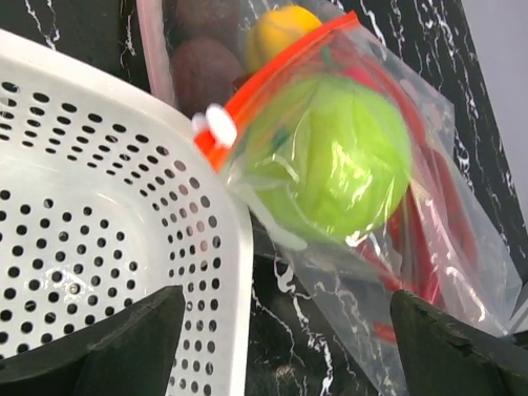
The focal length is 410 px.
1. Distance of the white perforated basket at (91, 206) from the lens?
Maybe 25.1 cm.
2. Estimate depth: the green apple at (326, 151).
The green apple at (326, 151) sits about 16.7 cm away.
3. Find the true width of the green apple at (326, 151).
I'd put it at 7.7 cm.
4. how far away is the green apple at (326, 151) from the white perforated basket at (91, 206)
Roughly 16.2 cm in a straight line.
